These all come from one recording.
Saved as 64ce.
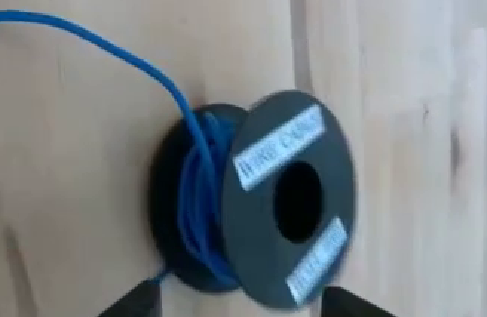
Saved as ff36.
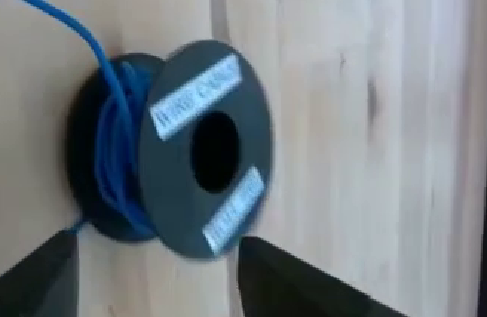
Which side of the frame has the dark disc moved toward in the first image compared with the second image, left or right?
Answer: Right.
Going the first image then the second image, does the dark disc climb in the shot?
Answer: Yes.
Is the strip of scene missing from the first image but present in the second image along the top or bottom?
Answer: Bottom.
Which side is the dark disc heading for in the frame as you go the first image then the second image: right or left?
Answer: Left.
